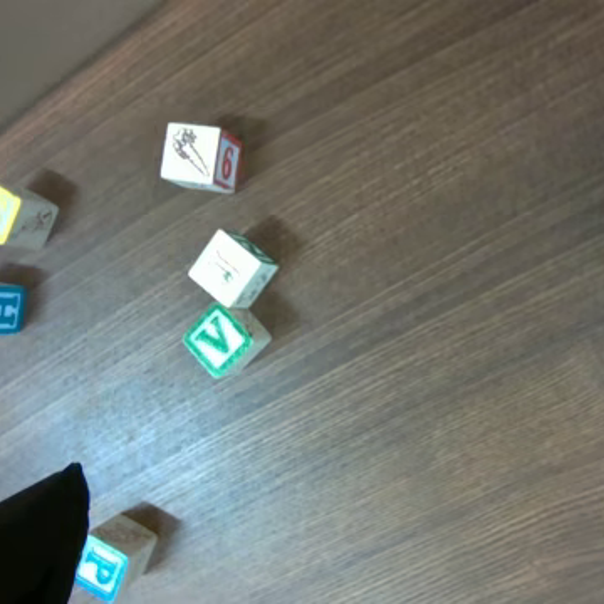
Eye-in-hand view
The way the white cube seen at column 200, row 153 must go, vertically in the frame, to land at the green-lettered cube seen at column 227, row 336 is down.
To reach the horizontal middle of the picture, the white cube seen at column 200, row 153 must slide right.
